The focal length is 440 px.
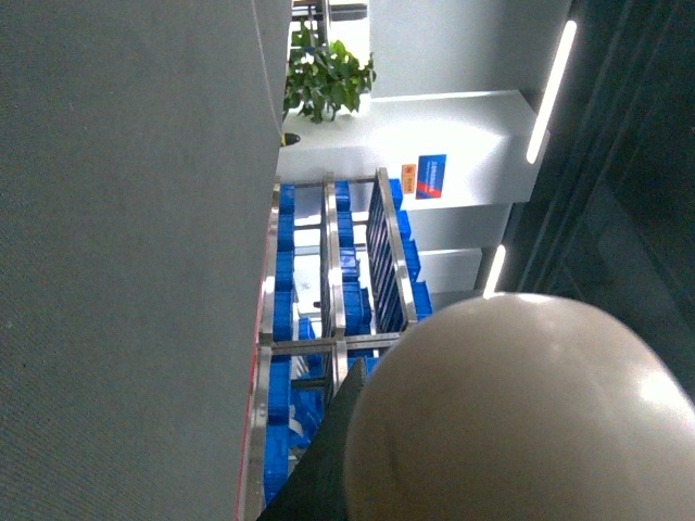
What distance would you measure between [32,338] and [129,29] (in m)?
0.281

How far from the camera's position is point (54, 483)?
0.232m

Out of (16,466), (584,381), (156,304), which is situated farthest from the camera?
(156,304)

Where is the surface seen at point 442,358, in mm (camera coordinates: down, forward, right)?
(16, 79, 15)

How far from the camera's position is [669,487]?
0.064 metres

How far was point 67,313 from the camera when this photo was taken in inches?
10.05

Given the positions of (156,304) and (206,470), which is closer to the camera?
(156,304)

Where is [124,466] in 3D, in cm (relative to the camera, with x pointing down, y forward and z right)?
(13.9, 30.0, -16.3)

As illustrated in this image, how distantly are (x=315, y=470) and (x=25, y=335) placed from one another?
0.214 m

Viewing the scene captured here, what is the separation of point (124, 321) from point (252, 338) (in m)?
0.419

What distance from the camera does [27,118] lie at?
9.32 inches

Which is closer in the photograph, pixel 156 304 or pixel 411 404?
pixel 411 404

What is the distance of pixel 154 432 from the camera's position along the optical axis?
35.1 cm

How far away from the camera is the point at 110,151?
1.051 feet

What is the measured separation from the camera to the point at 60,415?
0.240 m

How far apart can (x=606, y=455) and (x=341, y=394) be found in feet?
0.170

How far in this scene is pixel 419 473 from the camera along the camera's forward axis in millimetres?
72

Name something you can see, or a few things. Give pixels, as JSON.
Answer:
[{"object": "steel shelf", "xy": [332, 292]}]
